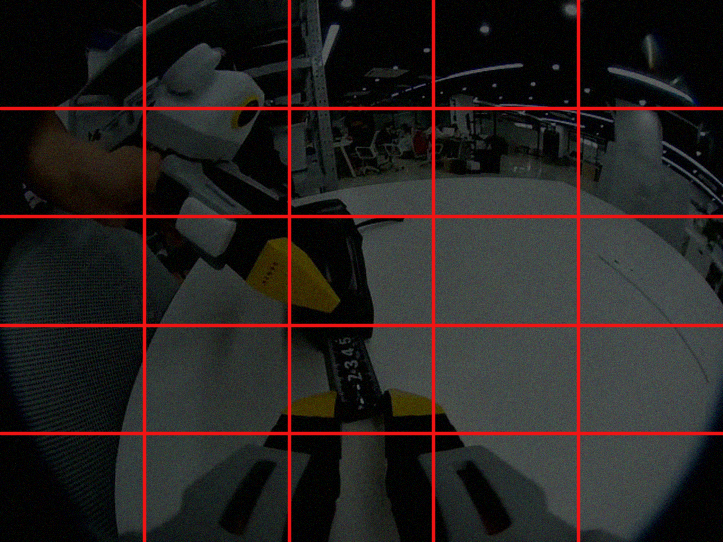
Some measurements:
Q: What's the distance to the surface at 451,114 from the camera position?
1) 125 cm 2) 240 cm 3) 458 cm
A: 3
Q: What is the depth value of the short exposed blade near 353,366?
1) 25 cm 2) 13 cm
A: 2
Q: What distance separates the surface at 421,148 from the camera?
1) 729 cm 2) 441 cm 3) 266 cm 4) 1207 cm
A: 2
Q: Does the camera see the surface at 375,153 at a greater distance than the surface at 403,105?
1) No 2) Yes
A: 1
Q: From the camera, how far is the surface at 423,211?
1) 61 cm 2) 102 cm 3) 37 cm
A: 3
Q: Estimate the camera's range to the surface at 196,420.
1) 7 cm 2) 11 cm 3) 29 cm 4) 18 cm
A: 2
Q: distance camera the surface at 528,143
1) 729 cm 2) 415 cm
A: 2
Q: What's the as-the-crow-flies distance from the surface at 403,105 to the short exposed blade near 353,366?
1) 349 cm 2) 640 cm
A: 2
